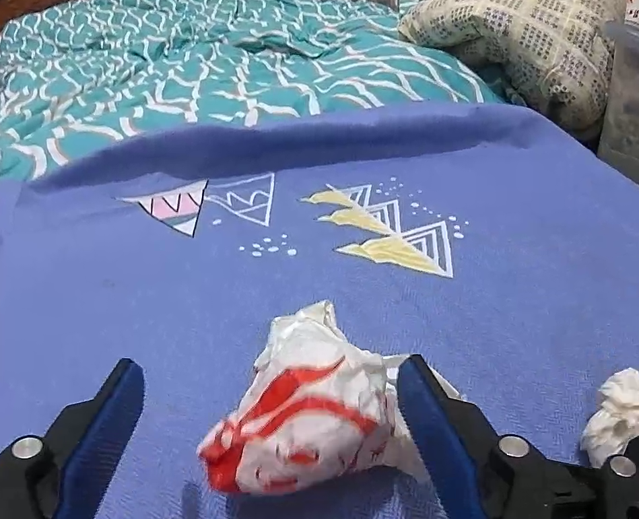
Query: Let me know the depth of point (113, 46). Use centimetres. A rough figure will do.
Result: 111 centimetres
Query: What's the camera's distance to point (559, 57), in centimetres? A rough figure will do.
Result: 54 centimetres
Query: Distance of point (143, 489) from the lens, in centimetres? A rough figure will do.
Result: 14 centimetres
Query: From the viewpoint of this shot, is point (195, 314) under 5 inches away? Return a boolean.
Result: False
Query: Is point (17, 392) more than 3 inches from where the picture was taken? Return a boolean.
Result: True
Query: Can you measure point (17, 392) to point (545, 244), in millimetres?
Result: 362 millimetres
